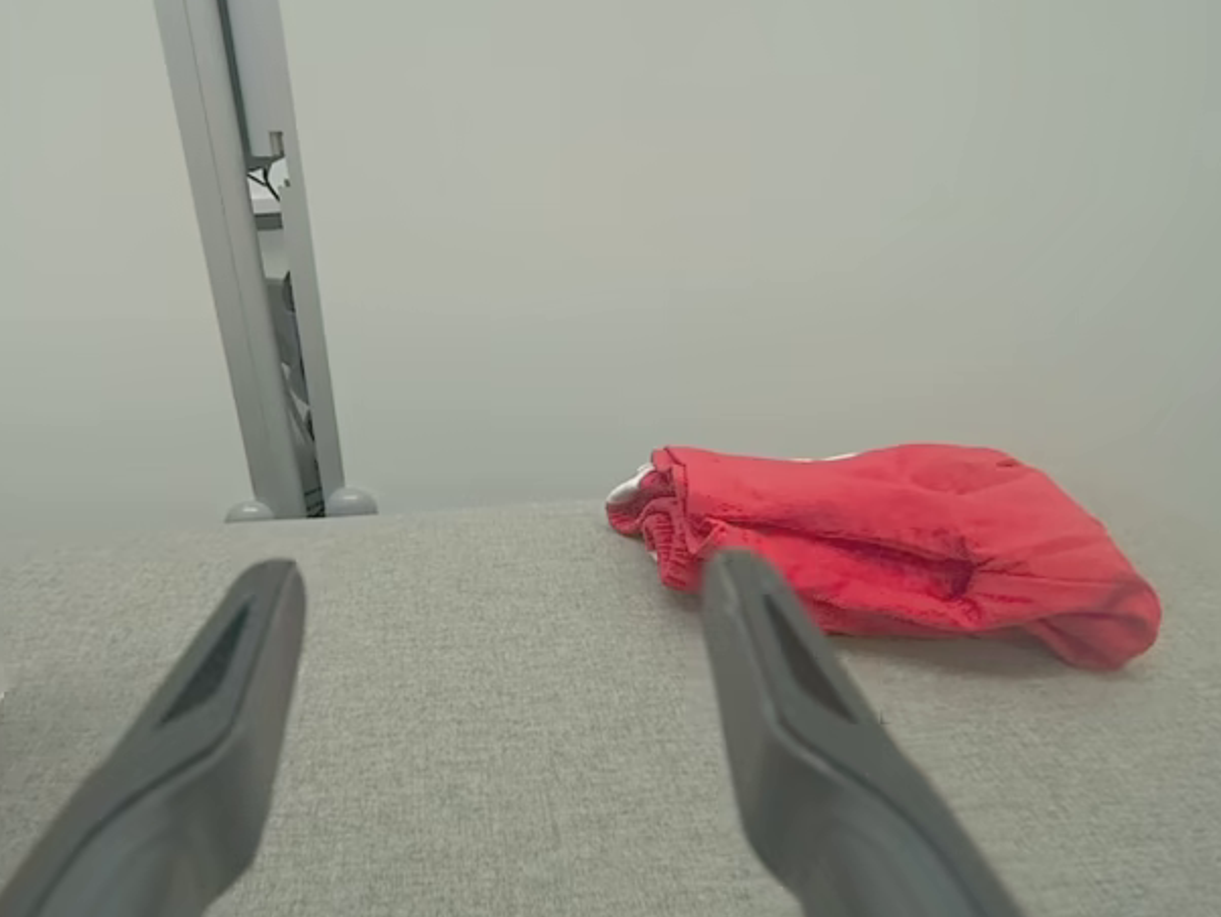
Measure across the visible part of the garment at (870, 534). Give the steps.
True size: about 19.5 cm
Edges: (608, 498), (1136, 572)
Size in pixels = sqrt((1136 - 608)^2 + (572 - 498)^2) = 533 px
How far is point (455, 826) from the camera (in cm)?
26.5
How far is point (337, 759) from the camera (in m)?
0.291
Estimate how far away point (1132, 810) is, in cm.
26.4
